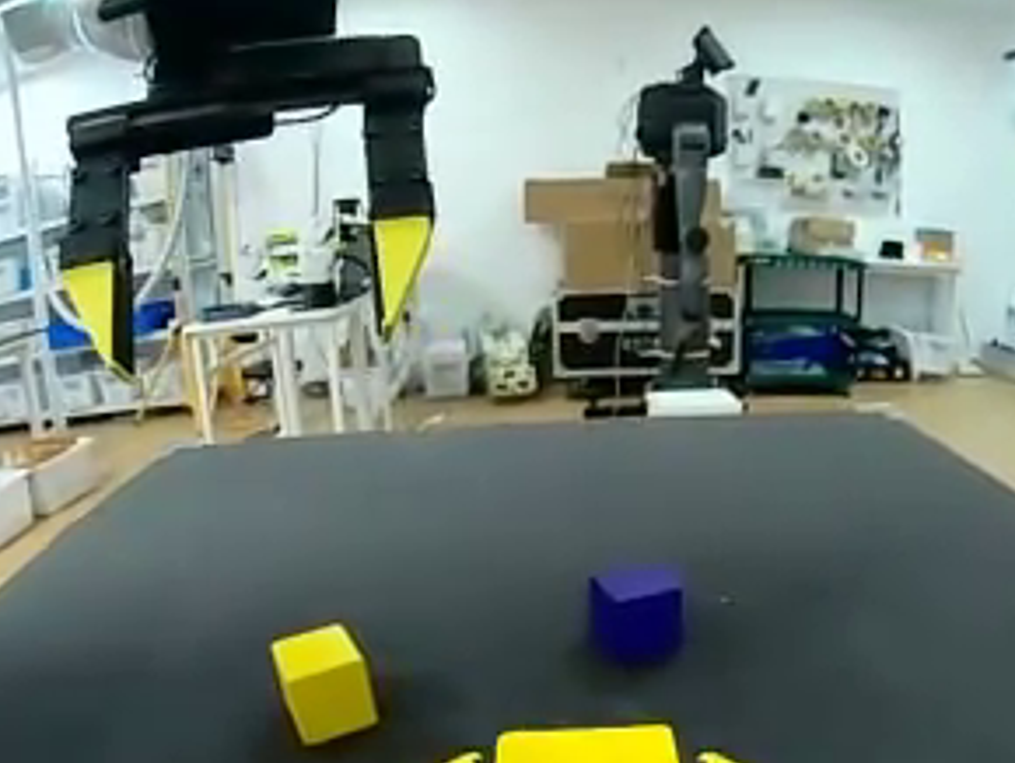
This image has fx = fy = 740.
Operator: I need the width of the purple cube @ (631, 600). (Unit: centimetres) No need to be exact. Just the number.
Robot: 4
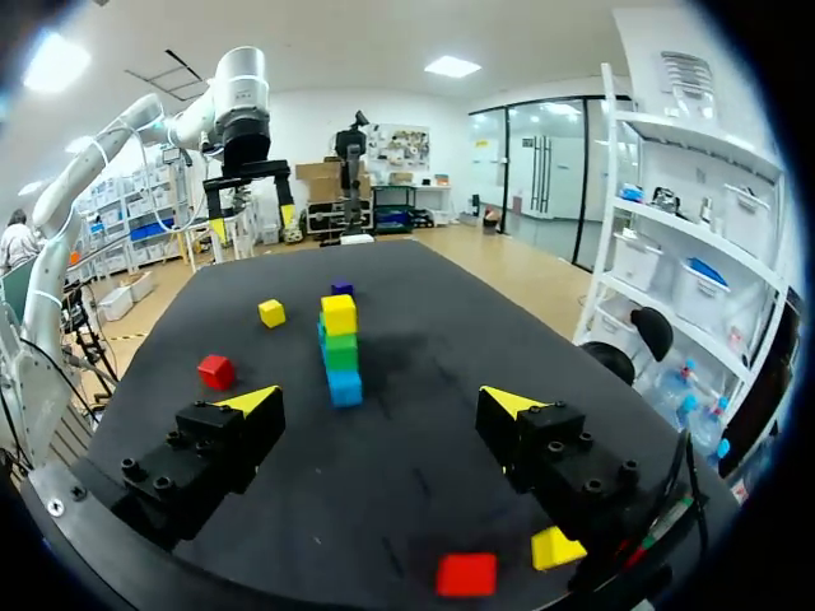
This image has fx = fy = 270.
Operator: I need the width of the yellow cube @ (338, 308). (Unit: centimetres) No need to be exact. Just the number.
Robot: 3
